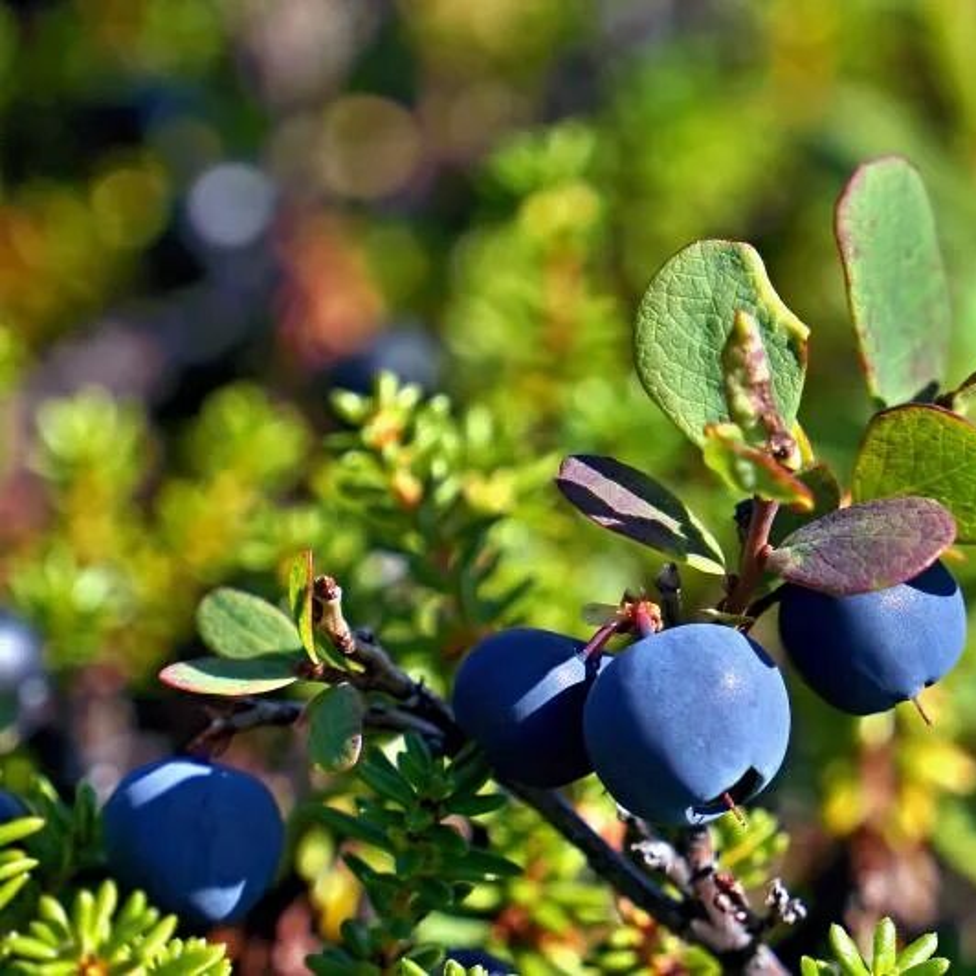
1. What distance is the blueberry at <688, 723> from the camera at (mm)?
approximately 117 millimetres
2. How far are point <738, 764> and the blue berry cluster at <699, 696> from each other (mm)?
approximately 4 millimetres
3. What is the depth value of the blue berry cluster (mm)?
approximately 117 millimetres
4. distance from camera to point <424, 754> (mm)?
approximately 127 millimetres
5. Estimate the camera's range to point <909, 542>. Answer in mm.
approximately 118 millimetres
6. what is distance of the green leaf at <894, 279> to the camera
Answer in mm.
approximately 134 millimetres
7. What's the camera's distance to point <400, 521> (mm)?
approximately 151 millimetres
